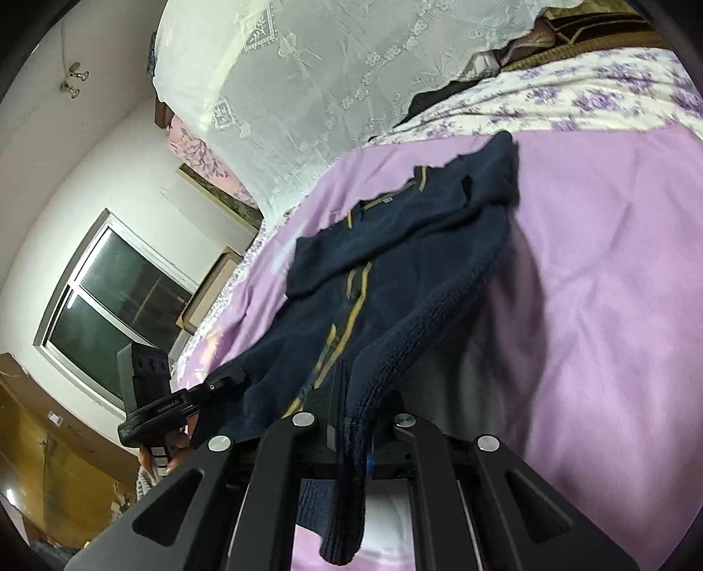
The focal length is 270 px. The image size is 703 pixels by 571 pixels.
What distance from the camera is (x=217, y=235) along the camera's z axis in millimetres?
1729

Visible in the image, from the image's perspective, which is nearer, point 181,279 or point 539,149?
point 539,149

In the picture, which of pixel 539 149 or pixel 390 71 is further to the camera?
pixel 390 71

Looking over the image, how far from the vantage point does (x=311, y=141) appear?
0.854m

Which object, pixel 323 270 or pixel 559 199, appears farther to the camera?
pixel 323 270

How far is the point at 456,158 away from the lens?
0.300 m

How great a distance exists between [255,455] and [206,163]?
1936 mm

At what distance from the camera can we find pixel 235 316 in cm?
64.8

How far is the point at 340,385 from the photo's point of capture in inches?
4.06

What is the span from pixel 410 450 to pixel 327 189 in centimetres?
74.9

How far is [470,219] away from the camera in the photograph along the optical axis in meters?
0.214

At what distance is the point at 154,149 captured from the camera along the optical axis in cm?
136.1

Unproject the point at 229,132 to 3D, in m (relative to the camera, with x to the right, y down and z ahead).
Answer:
(-0.533, -0.713, 0.915)

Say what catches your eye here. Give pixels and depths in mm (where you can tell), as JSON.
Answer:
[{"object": "window", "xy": [114, 308]}, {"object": "cardigan", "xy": [396, 264], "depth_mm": 254}]

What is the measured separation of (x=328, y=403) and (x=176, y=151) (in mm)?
2118

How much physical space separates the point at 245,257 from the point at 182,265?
820 millimetres

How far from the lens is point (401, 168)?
0.455 metres

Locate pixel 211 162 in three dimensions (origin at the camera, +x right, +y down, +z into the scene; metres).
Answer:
(-0.940, -0.895, 1.445)
